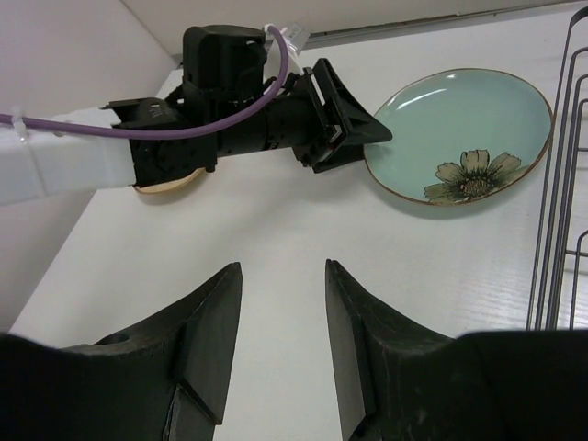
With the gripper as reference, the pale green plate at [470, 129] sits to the right.
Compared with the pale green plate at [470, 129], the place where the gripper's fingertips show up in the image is lower.
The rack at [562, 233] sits 12.3 inches from the gripper's fingertips.
